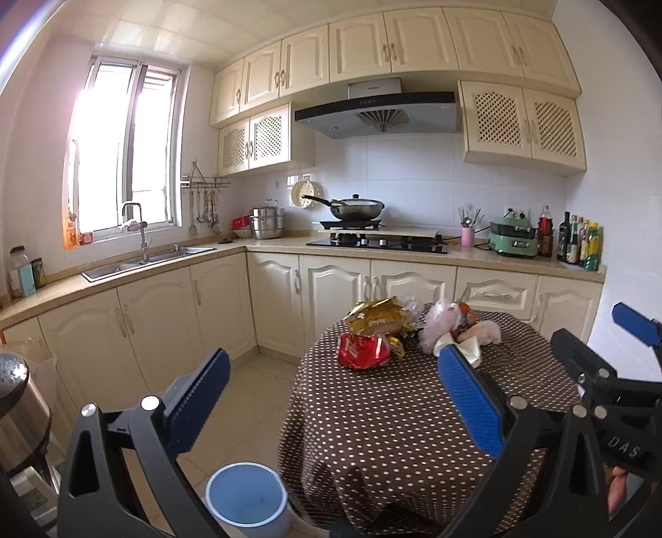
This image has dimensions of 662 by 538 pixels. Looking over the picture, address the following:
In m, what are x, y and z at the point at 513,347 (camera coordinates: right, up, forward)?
(0.403, -0.158, 0.450)

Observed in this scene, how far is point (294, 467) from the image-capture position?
417 millimetres

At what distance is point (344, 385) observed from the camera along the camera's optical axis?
0.401m

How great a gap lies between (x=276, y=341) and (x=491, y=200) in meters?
1.691

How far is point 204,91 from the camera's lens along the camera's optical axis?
153.8cm

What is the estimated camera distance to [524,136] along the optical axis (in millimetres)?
916

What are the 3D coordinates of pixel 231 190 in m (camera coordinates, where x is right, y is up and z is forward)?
(-0.898, 0.757, 2.037)

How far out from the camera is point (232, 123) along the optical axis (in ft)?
5.639

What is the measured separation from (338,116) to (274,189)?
3.158 feet

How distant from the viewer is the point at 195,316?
1239 mm

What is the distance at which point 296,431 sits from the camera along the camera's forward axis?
0.409 metres

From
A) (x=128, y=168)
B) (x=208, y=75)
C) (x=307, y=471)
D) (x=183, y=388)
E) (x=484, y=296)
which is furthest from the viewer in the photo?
(x=208, y=75)

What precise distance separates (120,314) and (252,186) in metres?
1.649

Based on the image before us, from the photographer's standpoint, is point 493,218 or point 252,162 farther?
point 252,162

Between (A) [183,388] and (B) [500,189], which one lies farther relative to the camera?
(B) [500,189]

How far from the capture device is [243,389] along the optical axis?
1.357 m

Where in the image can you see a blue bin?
(247, 499)

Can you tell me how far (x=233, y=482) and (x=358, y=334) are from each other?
2.244 feet
